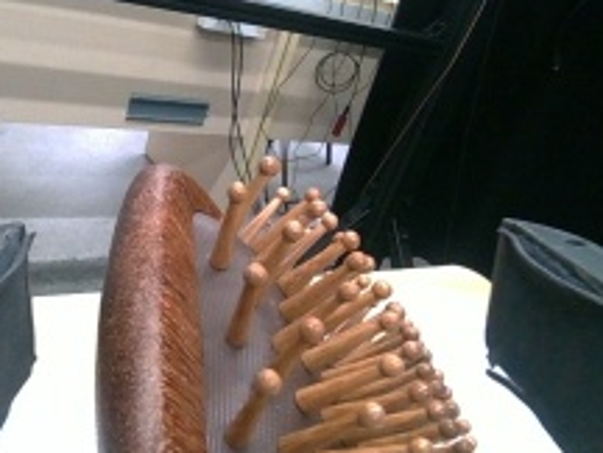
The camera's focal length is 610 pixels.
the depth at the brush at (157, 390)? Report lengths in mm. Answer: ~67 millimetres.
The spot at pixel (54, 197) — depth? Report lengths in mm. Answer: ~1606 millimetres.
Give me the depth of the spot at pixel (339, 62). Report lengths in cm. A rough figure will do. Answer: ~160 centimetres.
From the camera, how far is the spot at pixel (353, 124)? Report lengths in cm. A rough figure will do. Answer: ~172 centimetres.
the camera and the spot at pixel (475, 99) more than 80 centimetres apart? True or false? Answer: True.
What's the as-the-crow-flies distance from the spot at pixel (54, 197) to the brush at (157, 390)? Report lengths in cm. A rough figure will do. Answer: ~168 centimetres.
